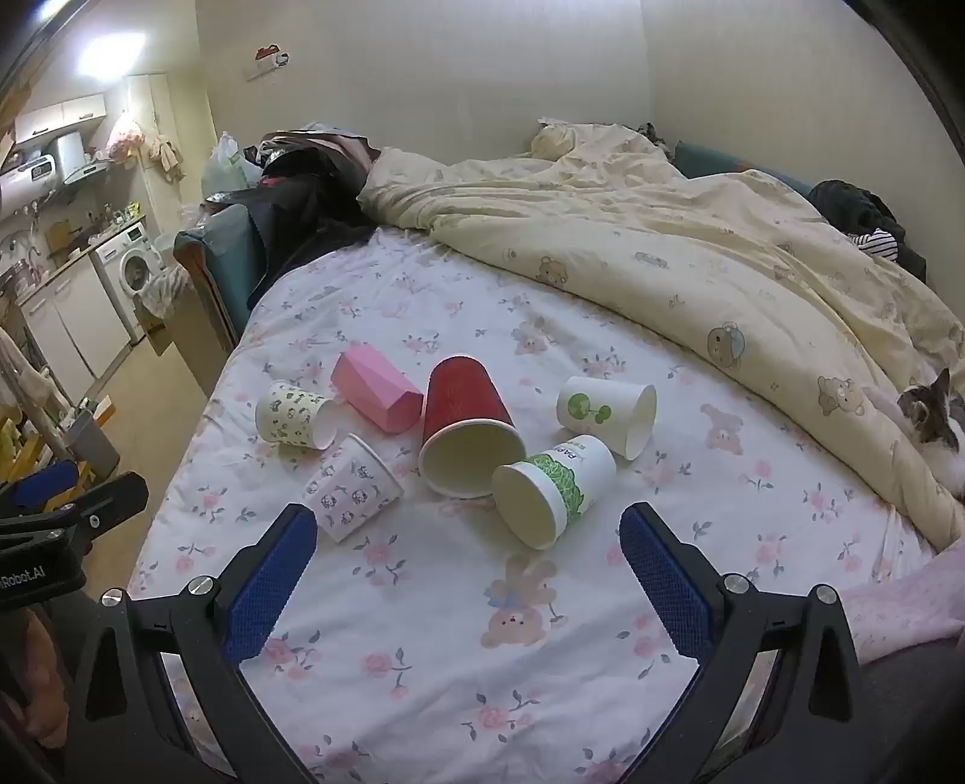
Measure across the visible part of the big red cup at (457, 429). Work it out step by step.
Actual size ≈ 12.5 cm
Edge pixels: (430, 376), (490, 493)
Apparent size = sqrt((490 - 430)^2 + (493 - 376)^2) = 131 px
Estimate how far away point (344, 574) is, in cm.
26.6
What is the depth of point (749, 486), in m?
0.26
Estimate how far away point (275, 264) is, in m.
0.67
